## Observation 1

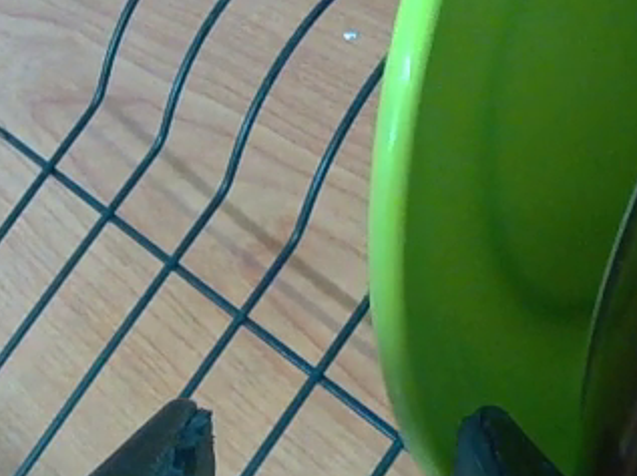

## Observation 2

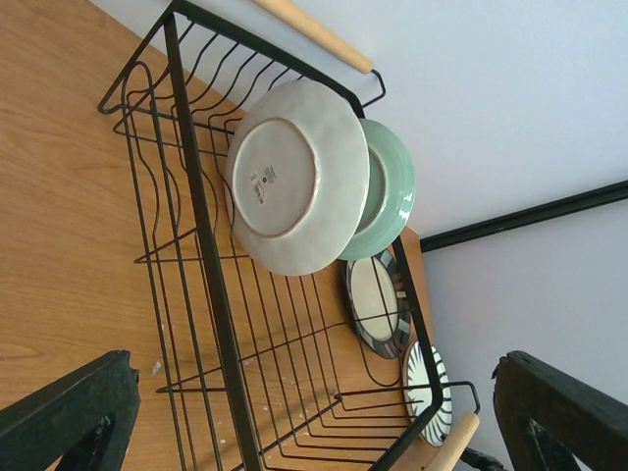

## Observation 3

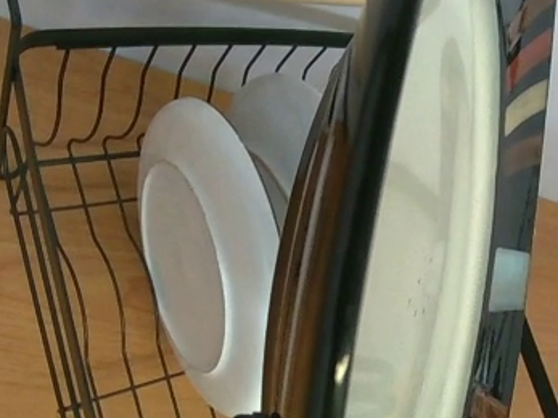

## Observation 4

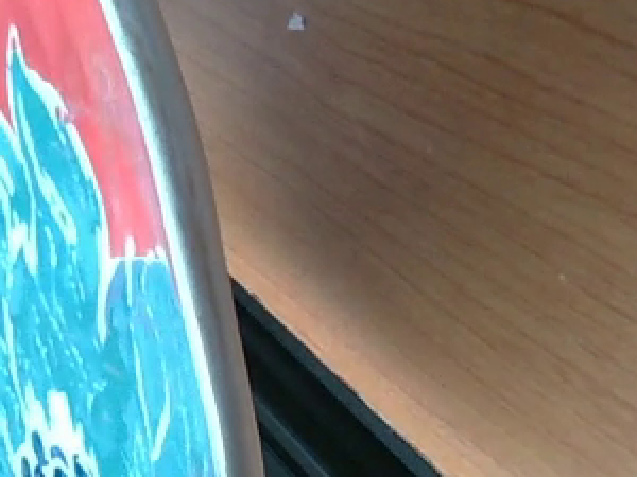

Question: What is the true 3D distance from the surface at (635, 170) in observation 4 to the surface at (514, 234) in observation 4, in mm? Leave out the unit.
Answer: 33

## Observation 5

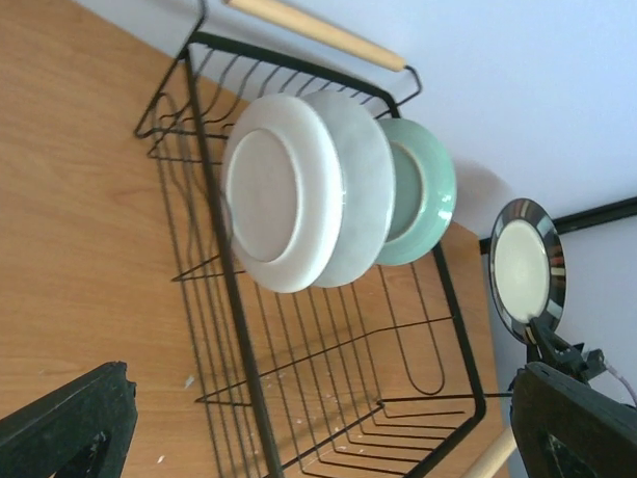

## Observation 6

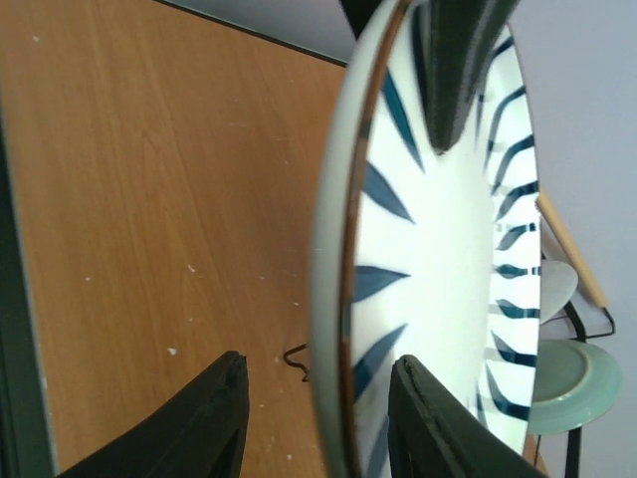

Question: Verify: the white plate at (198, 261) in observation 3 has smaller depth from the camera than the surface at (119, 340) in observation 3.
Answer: yes

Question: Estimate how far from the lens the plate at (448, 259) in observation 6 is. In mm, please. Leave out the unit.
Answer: 136

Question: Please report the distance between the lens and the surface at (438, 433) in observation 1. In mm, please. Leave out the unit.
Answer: 97

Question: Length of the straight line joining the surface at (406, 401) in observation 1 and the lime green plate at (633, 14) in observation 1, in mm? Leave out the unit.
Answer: 61

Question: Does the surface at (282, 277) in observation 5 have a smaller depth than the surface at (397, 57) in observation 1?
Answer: no

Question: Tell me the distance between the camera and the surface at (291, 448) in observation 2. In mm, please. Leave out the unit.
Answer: 467

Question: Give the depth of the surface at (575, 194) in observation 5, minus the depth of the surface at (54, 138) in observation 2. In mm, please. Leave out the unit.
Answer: 427

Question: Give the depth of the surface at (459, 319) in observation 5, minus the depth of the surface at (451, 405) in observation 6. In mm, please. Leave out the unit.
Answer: 439

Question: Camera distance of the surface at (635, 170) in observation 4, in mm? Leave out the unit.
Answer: 159

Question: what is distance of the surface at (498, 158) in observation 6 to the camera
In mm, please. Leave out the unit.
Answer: 187

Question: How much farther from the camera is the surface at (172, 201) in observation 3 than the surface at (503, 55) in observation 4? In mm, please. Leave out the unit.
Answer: 211

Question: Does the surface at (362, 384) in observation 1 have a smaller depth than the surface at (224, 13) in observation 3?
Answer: yes

